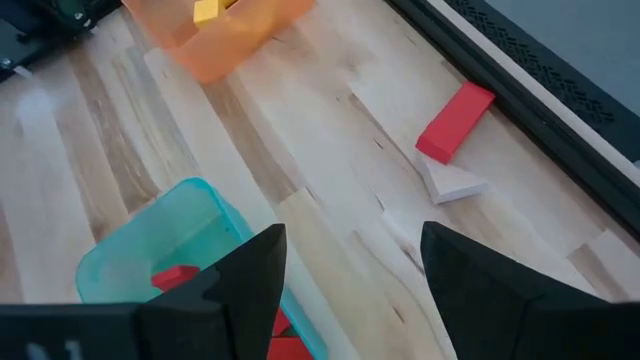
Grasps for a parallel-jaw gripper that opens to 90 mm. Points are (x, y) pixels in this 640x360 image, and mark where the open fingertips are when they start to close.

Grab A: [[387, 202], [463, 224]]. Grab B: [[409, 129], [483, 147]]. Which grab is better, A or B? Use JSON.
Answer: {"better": "B", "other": "slips"}

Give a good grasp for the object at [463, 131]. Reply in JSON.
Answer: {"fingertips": [[410, 132], [483, 143]]}

